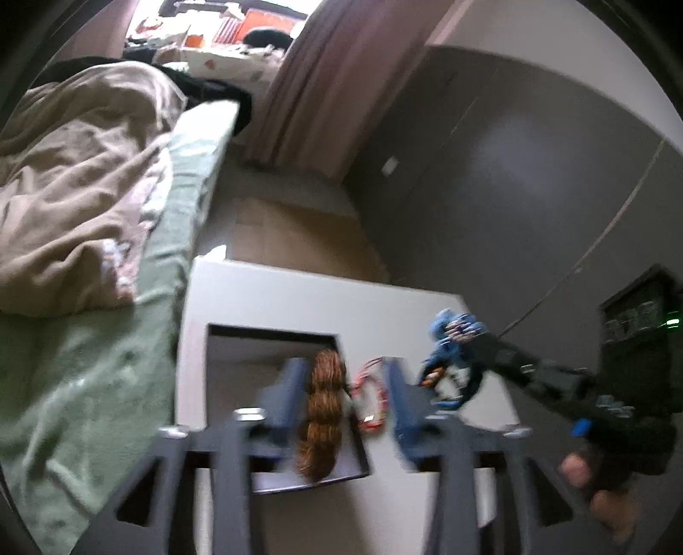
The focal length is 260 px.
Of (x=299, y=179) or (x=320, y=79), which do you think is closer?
(x=320, y=79)

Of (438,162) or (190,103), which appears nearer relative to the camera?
(190,103)

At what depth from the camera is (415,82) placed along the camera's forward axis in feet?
3.430

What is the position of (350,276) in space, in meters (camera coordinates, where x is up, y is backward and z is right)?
(0.082, -1.087, 0.028)

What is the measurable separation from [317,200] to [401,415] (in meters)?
1.443

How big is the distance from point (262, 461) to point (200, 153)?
1.909 feet

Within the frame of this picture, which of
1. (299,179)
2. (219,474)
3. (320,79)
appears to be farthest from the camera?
(299,179)

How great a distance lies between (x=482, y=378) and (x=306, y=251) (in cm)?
99.0

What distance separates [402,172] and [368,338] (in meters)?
1.091

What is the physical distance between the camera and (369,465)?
0.486ft

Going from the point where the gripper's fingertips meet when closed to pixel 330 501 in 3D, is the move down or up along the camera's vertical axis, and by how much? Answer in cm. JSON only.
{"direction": "down", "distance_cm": 13.1}

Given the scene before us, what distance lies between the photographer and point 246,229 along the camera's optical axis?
3.278ft

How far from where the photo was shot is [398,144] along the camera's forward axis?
117.2 centimetres

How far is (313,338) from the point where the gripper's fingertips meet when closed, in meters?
0.075

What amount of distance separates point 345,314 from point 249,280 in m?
0.118

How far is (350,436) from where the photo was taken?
165mm

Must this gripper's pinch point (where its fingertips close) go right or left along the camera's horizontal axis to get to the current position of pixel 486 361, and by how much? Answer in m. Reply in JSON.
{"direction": "right", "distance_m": 0.081}

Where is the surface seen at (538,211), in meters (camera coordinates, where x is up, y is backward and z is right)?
(0.251, -0.587, 0.575)

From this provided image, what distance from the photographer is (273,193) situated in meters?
1.257

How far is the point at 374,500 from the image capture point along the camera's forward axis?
179mm

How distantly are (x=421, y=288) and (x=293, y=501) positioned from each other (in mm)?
931

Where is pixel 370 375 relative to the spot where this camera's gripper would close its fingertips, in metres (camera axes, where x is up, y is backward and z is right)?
(-0.048, -0.138, 0.029)

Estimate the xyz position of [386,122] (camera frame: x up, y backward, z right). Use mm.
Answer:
(1014, -1272, 248)

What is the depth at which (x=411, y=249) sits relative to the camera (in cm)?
106.7

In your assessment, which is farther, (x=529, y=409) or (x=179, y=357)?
(x=529, y=409)

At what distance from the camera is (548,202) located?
0.555 m

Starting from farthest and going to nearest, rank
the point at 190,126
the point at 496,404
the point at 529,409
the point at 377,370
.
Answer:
the point at 529,409 > the point at 190,126 > the point at 496,404 > the point at 377,370
